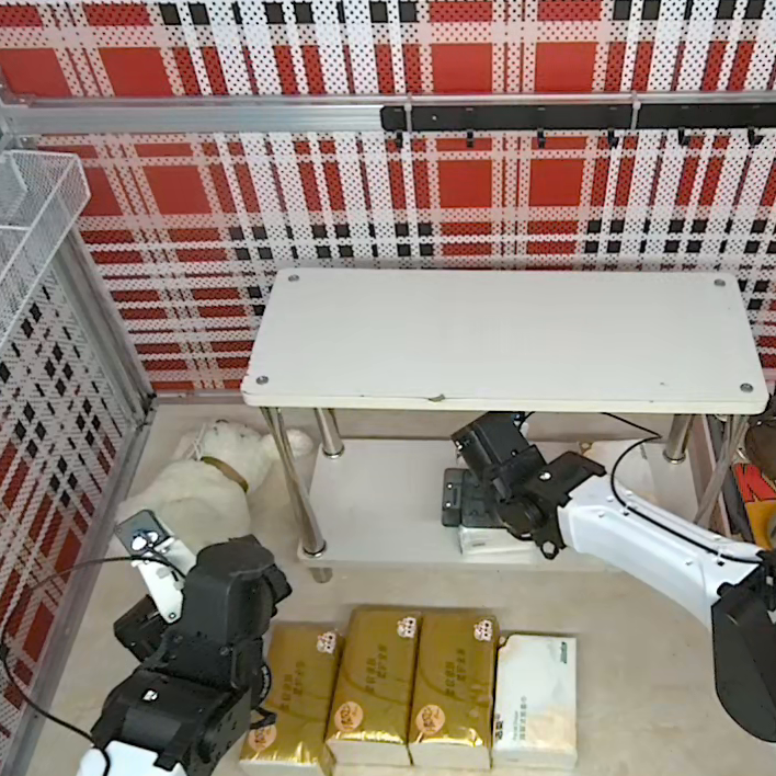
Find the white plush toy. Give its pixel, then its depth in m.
(204, 499), 0.994 m
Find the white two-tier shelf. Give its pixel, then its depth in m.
(638, 399), 0.751 m
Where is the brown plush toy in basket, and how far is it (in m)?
(774, 444), 1.047 m
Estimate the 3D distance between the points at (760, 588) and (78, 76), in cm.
89.5
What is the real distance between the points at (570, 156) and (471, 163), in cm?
12.1
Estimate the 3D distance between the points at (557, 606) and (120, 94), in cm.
79.3
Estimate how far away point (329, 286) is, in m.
0.867
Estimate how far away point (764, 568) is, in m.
0.601
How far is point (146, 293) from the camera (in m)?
1.140
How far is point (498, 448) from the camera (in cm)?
77.6
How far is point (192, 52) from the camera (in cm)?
88.0
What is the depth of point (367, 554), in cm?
96.2
